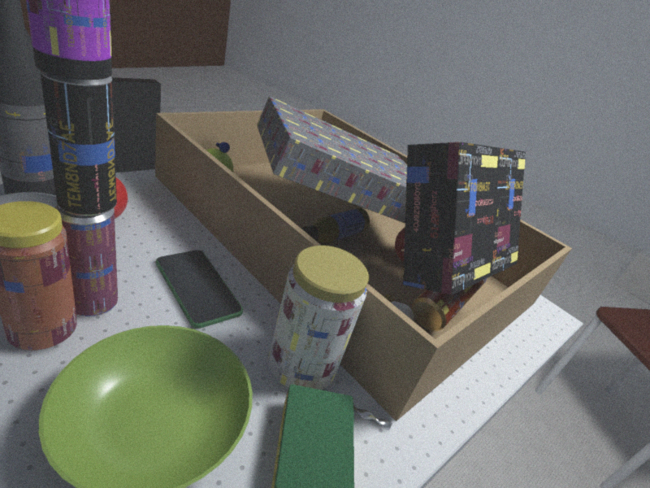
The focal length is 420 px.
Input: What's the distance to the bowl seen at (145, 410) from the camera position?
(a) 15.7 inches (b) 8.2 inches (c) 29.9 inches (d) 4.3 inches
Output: (a) 15.7 inches
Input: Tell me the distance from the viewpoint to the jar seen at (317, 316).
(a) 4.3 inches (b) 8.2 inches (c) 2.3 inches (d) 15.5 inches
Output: (d) 15.5 inches
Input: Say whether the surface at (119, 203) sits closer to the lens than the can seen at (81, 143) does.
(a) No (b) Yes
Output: (a) No
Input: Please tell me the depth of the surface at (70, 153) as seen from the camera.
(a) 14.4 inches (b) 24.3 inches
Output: (a) 14.4 inches
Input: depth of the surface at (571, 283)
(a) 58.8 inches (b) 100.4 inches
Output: (b) 100.4 inches
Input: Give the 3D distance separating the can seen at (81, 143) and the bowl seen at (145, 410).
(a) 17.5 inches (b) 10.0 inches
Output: (b) 10.0 inches
